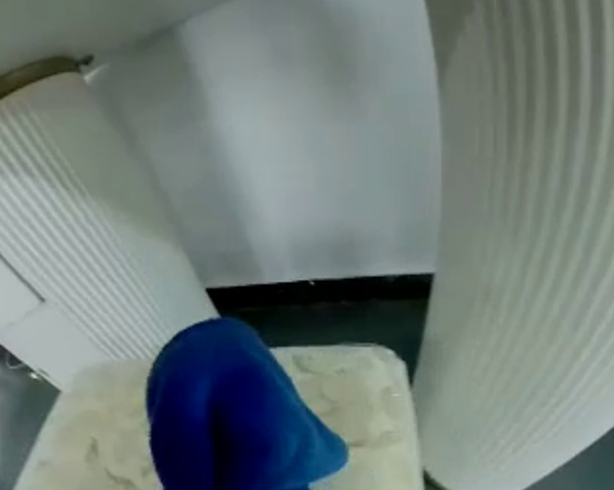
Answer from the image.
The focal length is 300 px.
**Say how far the point at (x=34, y=120) is from the seat @ (x=371, y=402). [mm] Leave out the unit.**
443

**Distance, the point at (x=248, y=73) to the cloth @ (x=226, y=410) (mm)? Leave out the unit.**
614

**What depth does the camera see the seat @ (x=371, y=402) at (mm)? Leave out the unit.**
188

**Looking at this photo, what's the depth of the cloth @ (x=226, y=410) (mm)? Leave out the unit.**
80

